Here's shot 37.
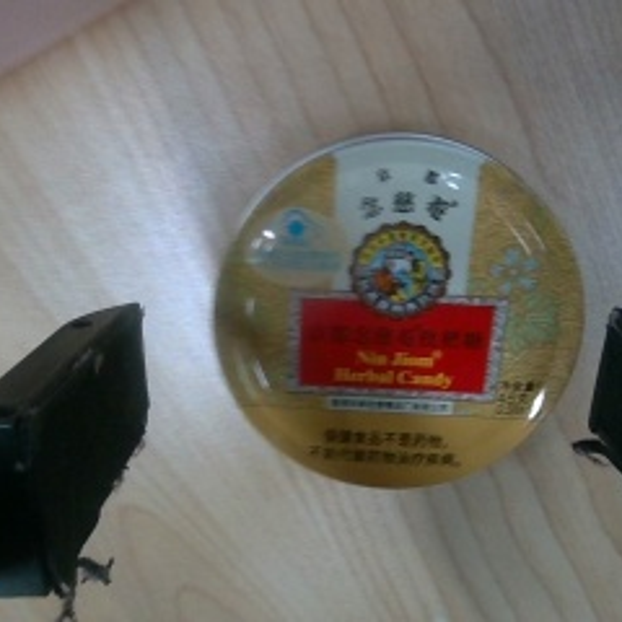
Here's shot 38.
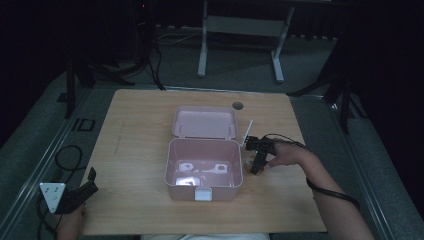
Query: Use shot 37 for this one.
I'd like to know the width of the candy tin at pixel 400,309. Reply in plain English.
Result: Approximately 6.8 centimetres.
